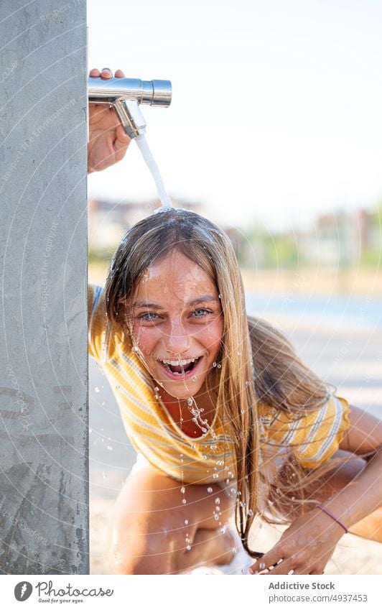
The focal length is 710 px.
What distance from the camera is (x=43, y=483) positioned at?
0.89 m

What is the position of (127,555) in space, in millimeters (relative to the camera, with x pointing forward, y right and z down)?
(1334, -120, 471)

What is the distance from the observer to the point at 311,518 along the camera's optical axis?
1178 mm

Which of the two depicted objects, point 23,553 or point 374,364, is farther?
point 374,364

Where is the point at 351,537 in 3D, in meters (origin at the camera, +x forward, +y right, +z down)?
(1.71, 0.39, 0.56)

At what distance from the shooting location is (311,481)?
1.32 m

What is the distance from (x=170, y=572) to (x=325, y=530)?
328mm

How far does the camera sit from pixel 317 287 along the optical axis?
4.64 meters

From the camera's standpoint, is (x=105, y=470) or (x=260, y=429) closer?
(x=260, y=429)

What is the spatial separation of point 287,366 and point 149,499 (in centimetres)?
36

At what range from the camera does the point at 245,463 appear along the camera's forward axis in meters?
1.24

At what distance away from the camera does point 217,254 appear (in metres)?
1.14

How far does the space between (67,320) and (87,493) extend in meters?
0.22

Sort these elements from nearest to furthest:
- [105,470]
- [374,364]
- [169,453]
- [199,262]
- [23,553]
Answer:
[23,553] → [199,262] → [169,453] → [105,470] → [374,364]

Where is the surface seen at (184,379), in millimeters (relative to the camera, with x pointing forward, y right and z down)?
(1167, -11, 122)

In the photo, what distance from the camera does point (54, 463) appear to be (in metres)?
0.89

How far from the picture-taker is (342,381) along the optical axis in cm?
442

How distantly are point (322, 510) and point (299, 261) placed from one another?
511 mm

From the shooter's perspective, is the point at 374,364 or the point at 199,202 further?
the point at 374,364

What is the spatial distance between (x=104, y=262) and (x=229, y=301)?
0.22 metres

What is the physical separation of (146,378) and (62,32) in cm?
61

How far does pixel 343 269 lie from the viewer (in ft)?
13.3

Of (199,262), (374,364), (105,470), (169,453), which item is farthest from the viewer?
(374,364)
